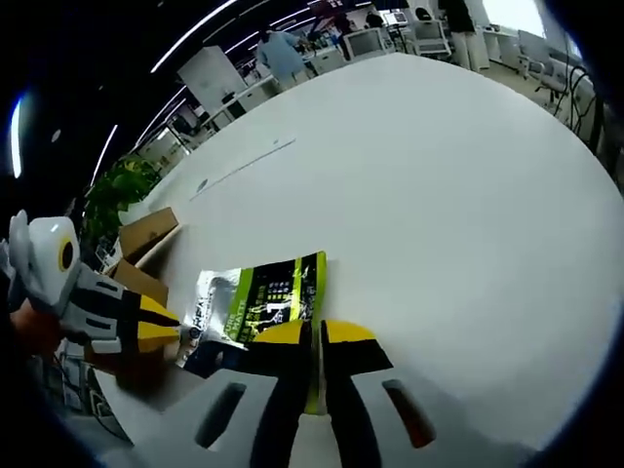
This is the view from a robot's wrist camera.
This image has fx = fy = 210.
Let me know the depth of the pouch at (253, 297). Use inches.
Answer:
approx. 6.3 inches
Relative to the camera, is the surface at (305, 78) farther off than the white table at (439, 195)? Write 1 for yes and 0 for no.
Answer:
1
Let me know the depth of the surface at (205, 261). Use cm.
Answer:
approx. 23.9 centimeters
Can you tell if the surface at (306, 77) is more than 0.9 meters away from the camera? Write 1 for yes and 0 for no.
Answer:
1
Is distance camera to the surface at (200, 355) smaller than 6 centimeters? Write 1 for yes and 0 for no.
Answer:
0
